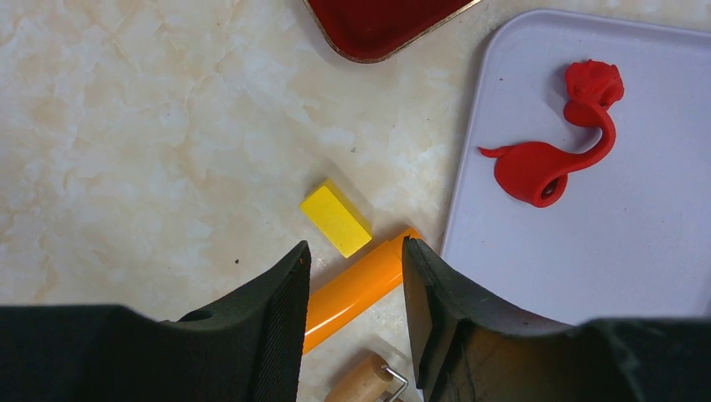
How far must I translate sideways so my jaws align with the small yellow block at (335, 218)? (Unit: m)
0.018 m to the left
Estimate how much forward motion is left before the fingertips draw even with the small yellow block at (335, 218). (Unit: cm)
6.9 cm
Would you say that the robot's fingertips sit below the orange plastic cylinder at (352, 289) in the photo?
no
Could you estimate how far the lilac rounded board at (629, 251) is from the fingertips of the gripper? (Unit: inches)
9.2 in
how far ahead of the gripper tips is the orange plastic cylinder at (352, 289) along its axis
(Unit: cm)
3.6 cm
